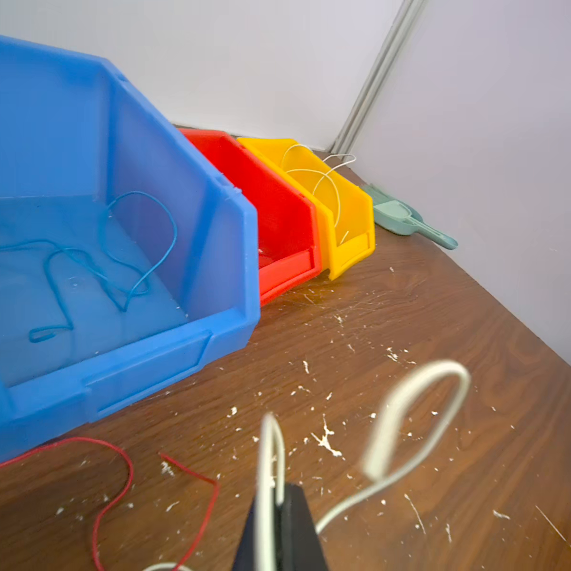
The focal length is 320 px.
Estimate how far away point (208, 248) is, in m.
0.228
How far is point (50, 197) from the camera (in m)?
0.297
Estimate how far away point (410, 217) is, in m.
0.613
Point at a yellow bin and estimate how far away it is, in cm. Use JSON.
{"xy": [355, 217], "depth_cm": 43.1}
